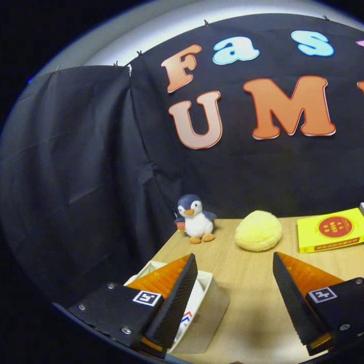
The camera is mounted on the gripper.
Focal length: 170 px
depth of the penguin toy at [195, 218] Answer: Estimated at 61.6 cm.
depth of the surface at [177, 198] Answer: Estimated at 100.1 cm.
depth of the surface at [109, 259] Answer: Estimated at 76.6 cm.
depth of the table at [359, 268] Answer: Estimated at 18.6 cm.
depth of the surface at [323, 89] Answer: Estimated at 35.0 cm.
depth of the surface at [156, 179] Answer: Estimated at 101.8 cm.
